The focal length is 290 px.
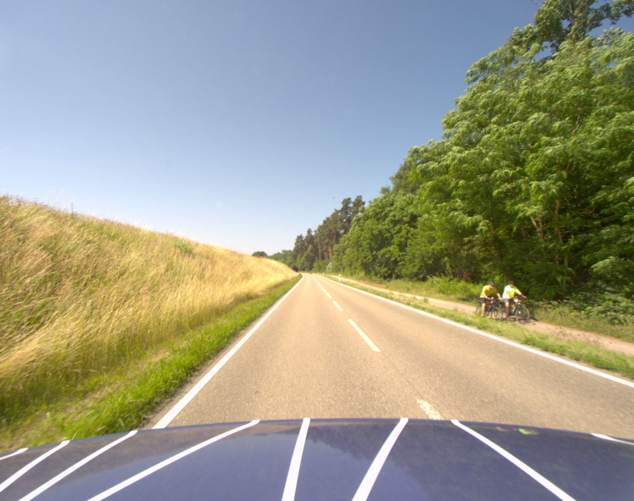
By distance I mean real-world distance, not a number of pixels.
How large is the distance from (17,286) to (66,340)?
2207mm

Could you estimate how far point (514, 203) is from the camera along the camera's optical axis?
37.7 feet

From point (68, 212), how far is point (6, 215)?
15.0ft

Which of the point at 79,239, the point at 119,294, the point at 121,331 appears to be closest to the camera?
the point at 121,331

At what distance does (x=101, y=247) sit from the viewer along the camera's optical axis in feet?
32.1

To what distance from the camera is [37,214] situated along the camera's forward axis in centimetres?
1054

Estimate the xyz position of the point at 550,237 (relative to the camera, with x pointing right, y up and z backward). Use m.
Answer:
(10.69, 0.56, -13.76)

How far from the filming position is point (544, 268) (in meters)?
13.3

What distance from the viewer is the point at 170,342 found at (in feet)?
21.4

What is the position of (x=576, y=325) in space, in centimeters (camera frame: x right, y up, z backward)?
(989, -290, -1119)

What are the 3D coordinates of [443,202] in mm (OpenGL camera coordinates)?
(6500, 2438, -15477)

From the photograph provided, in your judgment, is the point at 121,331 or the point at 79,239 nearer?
the point at 121,331

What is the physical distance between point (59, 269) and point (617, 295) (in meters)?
18.0

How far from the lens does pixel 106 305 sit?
6859 millimetres

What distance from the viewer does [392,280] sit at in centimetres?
3984

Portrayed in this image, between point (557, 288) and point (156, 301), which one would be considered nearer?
point (156, 301)

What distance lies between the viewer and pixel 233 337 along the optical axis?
284 inches

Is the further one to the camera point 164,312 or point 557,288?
point 557,288

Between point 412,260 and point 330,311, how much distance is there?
2263 centimetres

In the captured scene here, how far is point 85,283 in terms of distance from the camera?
7.10 metres

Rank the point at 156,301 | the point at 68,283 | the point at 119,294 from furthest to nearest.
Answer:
the point at 156,301
the point at 119,294
the point at 68,283

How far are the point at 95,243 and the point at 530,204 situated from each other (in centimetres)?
1581

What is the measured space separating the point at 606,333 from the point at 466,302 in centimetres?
1075
